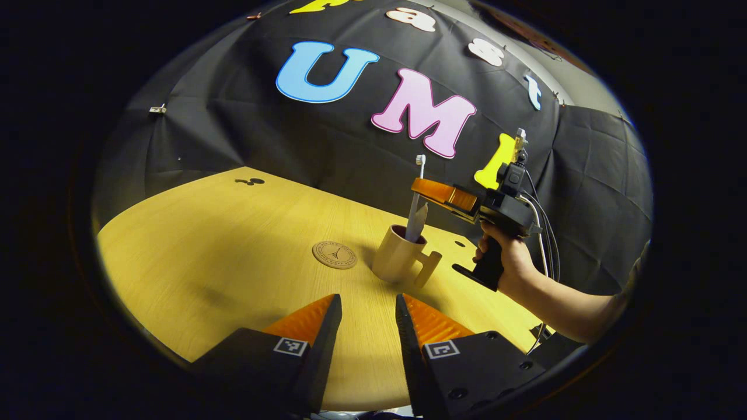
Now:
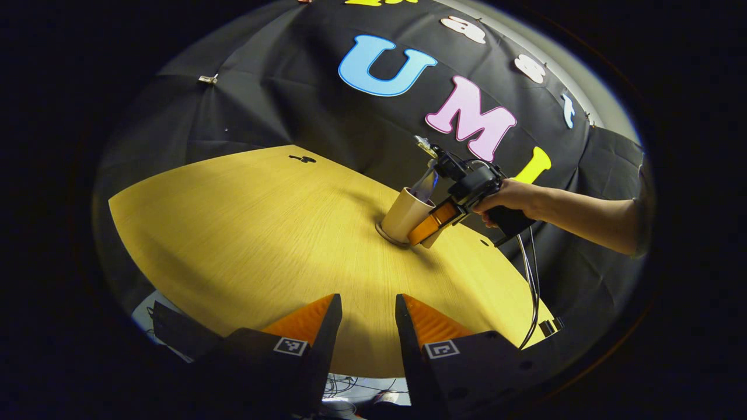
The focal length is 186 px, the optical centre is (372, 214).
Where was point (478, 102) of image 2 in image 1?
[429, 94]
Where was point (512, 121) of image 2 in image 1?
[471, 109]
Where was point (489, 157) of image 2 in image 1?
[450, 152]
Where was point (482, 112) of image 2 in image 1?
[435, 104]
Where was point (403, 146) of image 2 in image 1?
[350, 152]
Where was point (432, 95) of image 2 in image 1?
[377, 93]
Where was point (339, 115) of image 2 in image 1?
[282, 130]
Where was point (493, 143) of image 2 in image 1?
[452, 136]
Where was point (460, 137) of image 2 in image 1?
[413, 135]
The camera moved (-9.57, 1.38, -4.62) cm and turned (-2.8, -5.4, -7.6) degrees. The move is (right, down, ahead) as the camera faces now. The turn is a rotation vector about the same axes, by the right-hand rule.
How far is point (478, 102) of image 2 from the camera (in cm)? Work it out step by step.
In image 1: (429, 94)
Lens distortion: too large to triangulate
Depth by eye ≈ 51.8 cm
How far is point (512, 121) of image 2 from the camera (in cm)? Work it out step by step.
In image 1: (471, 109)
Lens distortion: too large to triangulate
Depth by eye ≈ 53.8 cm
